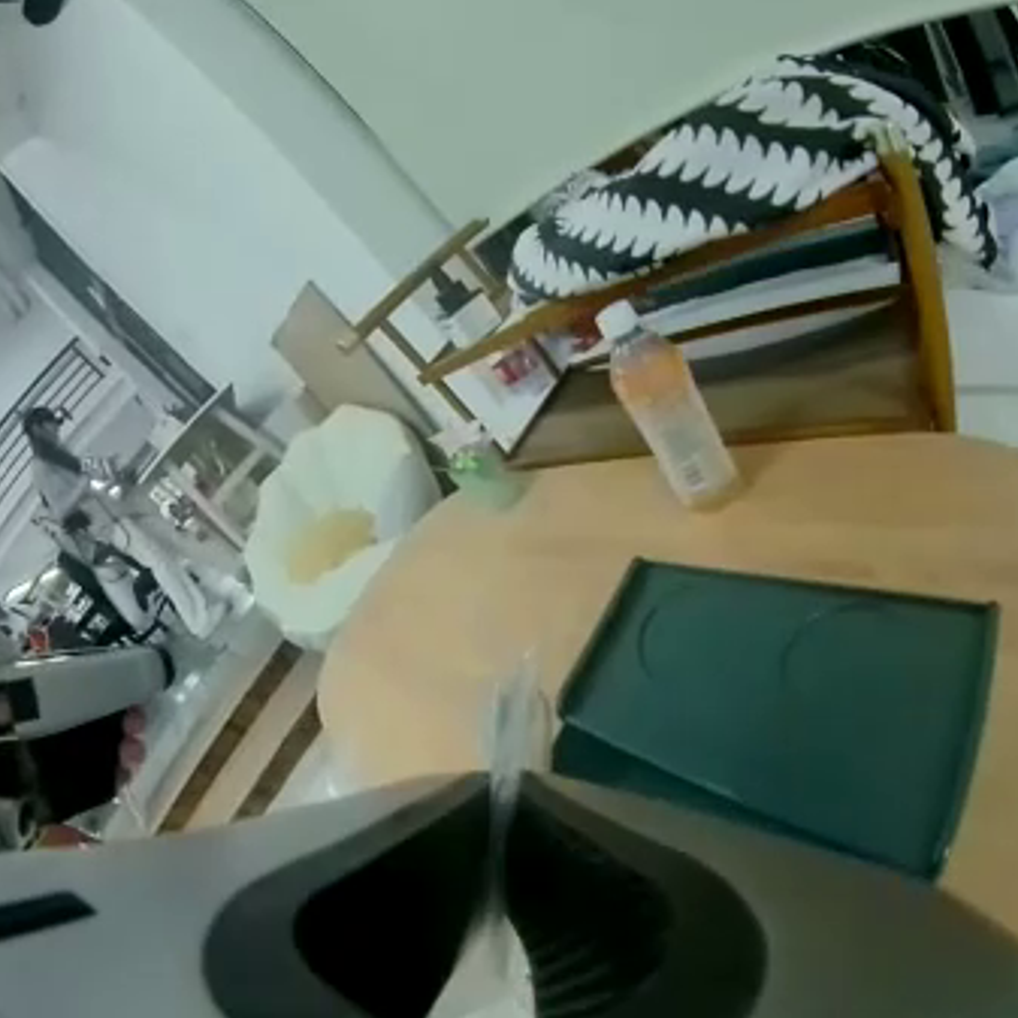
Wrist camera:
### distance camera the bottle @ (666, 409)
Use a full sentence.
The depth of the bottle @ (666, 409) is 36.9 cm.

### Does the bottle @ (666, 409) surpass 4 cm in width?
Yes

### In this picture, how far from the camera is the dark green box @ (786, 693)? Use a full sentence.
The distance between the lens and the dark green box @ (786, 693) is 23.8 cm.

